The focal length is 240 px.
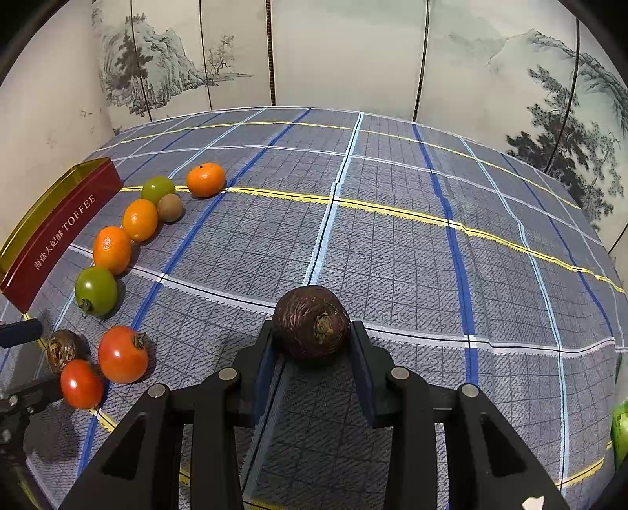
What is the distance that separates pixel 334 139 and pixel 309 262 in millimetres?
226

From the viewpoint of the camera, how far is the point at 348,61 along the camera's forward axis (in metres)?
0.547

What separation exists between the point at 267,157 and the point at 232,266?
16.6 centimetres

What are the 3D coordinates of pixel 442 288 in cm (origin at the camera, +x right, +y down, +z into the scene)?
(8.7, 1.5, 14.4)

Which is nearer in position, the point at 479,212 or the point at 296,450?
the point at 296,450

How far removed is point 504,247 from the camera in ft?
0.554

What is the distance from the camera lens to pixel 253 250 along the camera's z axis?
0.548 ft

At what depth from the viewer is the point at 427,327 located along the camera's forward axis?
0.416 ft

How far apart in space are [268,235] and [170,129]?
46.3 centimetres

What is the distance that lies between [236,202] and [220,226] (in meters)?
0.033

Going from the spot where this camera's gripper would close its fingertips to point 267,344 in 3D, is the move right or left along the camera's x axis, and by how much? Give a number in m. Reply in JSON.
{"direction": "left", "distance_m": 0.020}

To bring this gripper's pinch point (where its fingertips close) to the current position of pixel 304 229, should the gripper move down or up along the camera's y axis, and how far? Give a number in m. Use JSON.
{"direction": "up", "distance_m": 0.064}

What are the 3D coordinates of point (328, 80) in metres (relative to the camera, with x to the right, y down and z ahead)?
(0.055, -0.609, 0.618)

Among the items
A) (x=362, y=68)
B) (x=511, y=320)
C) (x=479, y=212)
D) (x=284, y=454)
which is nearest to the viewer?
(x=284, y=454)

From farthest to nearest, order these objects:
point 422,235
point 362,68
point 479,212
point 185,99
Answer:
point 185,99 → point 362,68 → point 479,212 → point 422,235

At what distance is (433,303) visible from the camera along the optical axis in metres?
0.137

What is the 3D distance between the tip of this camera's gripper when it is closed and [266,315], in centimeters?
2.9

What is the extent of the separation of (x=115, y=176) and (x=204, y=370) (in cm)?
30.0

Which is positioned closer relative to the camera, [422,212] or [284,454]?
[284,454]

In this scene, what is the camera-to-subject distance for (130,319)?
0.421 ft

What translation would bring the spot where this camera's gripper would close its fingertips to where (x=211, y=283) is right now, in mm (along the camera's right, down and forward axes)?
(-67, -25, 20)

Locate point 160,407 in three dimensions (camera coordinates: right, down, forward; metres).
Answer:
(-0.047, 0.044, 0.055)

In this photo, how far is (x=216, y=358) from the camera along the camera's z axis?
0.385ft

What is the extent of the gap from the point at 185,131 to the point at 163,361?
450mm

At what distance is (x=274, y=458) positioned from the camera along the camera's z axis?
0.085m

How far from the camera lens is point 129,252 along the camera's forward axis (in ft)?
0.488

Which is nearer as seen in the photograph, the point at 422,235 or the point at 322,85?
the point at 422,235
